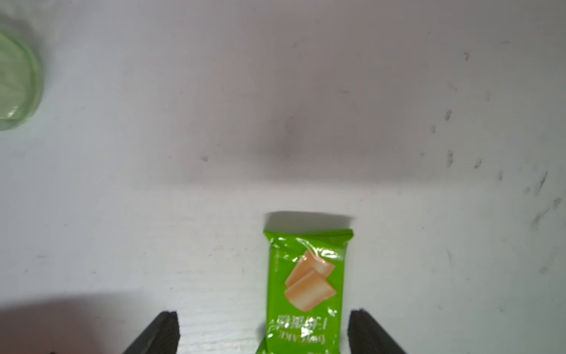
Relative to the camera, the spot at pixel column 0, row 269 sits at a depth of 5 inches.
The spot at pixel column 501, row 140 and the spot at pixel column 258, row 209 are 6 inches apart.
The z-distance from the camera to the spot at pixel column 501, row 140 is 7 inches.
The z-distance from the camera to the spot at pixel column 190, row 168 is 6 inches.
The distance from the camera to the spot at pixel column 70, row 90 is 5 inches.
